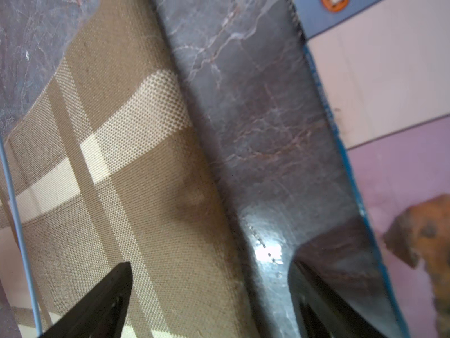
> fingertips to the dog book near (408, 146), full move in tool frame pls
6.7 centimeters to the right; 6.5 centimeters up; 0.3 centimeters back
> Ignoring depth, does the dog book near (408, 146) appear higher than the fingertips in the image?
yes
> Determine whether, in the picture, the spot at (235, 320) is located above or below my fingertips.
below
